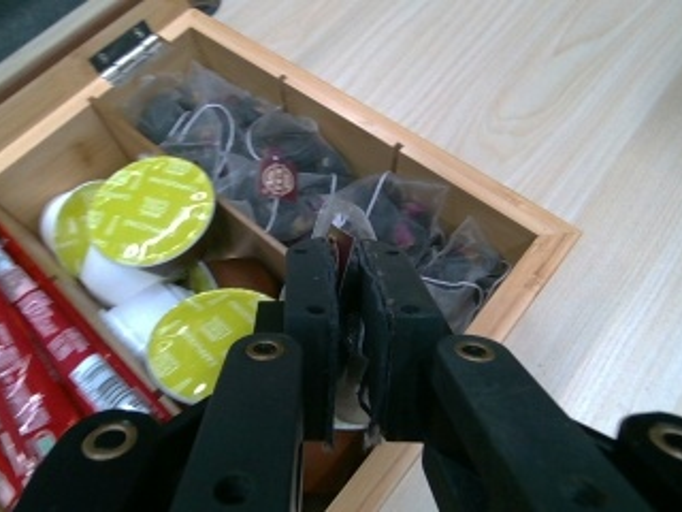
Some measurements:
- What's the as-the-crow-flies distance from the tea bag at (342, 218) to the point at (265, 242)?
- 2.2 inches
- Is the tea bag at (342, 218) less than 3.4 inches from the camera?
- no
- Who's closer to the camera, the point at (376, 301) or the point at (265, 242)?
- the point at (376, 301)
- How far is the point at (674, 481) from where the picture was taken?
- 2.2 inches
